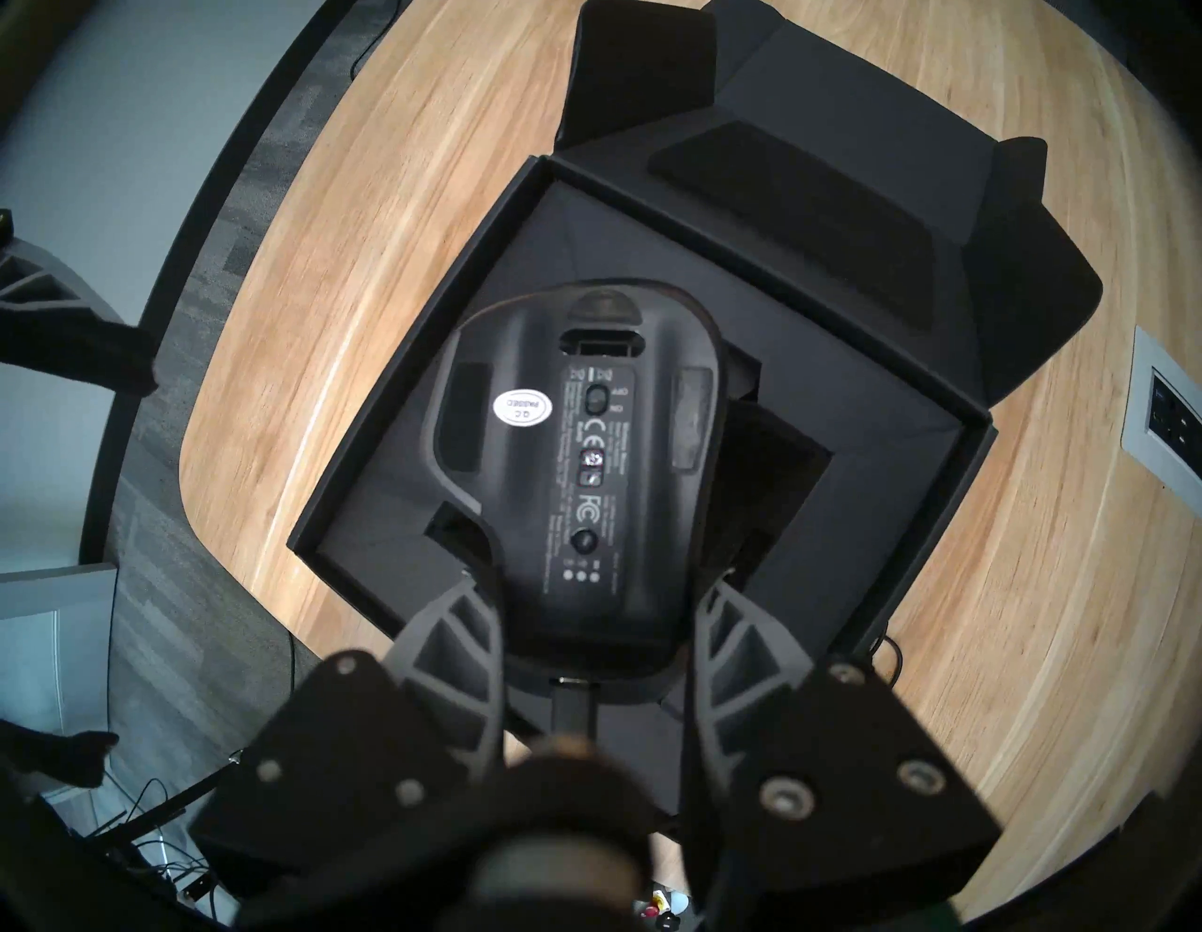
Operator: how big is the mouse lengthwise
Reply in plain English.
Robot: The estimate for the length of the mouse is 9.7 centimetres.
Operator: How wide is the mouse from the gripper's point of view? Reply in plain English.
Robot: The span of the mouse from edge to edge is 6.8 centimetres.
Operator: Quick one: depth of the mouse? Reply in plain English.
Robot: The mouse lies at roughly 11.1 centimetres from the camera.
